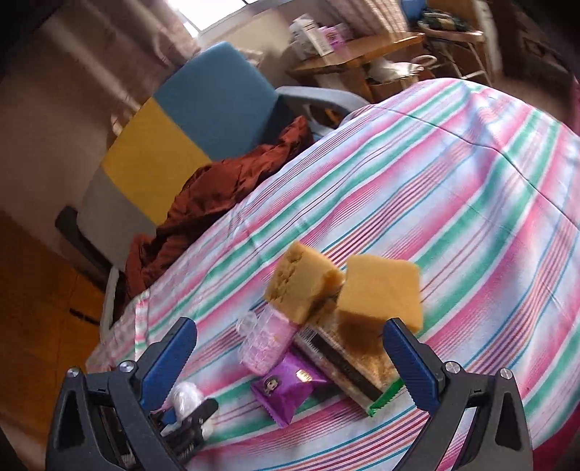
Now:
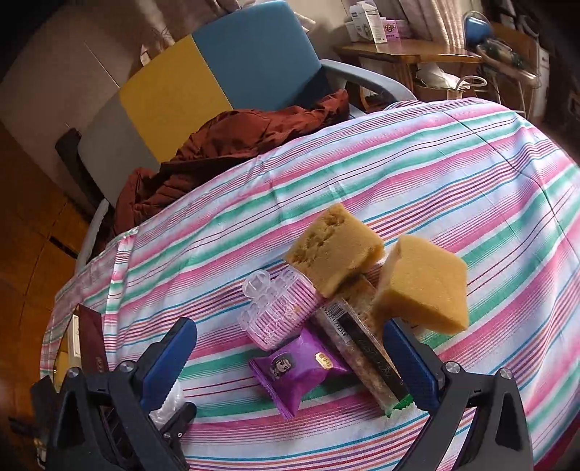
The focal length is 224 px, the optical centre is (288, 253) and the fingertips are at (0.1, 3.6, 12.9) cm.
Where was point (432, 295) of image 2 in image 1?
[383, 306]
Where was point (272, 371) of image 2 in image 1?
[265, 390]
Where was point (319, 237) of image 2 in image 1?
[284, 275]
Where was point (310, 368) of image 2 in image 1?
[293, 383]
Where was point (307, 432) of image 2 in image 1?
[309, 437]
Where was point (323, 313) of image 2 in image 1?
[299, 337]
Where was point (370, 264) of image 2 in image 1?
[333, 287]
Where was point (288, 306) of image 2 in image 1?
[269, 337]
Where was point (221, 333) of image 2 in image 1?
[229, 368]
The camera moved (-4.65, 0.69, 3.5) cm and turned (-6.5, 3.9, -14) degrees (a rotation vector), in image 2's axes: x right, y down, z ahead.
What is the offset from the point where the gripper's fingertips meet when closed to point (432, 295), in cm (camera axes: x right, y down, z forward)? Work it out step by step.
Match in image 1: (383, 306)
Lens distortion: too large to triangulate
Depth by eye ≈ 12.0 cm
Right of the camera ≈ 9.2 cm
Down from the camera ≈ 2.6 cm
From the fingertips = (right, down, depth) − fingertips = (9.2, 2.6, 12.0) − (0.1, 3.6, 12.9) = (9.1, -1.0, -0.9) cm
If I closed now, would that point be between the fingertips? no
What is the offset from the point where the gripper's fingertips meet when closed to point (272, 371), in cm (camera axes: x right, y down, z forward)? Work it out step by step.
Match in image 1: (265, 390)
Lens distortion: too large to triangulate
Depth by eye ≈ 14.4 cm
Right of the camera ≈ -1.2 cm
Down from the camera ≈ 8.4 cm
From the fingertips = (right, down, depth) − fingertips = (-1.2, 8.4, 14.4) − (0.1, 3.6, 12.9) = (-1.3, 4.8, 1.5) cm
If I closed now, would that point be between the fingertips? no
